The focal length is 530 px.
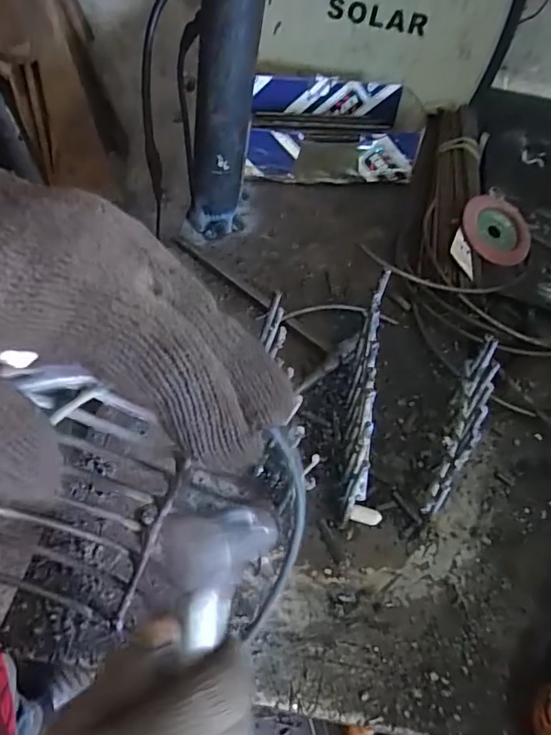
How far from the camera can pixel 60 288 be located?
0.135 metres

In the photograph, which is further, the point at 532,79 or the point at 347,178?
the point at 532,79

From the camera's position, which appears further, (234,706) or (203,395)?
(234,706)

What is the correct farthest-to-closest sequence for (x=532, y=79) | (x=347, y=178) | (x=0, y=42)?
(x=532, y=79)
(x=0, y=42)
(x=347, y=178)

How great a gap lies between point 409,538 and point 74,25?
92.9 cm

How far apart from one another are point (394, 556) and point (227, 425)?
0.268 metres

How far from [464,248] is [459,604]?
13.86 inches

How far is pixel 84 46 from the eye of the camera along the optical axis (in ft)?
2.926

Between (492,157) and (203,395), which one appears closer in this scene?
(203,395)

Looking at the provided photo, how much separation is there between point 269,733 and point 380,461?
88.8cm

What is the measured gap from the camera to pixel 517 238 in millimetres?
580

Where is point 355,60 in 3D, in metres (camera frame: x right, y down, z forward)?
(0.109, -0.420, 0.717)

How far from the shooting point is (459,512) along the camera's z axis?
41.0cm

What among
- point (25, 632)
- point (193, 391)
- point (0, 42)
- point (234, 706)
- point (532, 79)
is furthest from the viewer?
point (532, 79)

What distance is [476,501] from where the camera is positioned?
0.419 m

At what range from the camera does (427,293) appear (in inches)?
21.28

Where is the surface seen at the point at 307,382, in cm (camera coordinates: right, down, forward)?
(2.7, 1.3, 44.6)

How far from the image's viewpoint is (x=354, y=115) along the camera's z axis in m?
0.699

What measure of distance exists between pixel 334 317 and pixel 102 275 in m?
0.390

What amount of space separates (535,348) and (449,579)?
24.8 cm

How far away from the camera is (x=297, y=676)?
32.0 centimetres

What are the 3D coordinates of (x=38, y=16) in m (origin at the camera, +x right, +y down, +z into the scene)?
(-0.344, -0.509, 0.762)

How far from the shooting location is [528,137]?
75.5cm
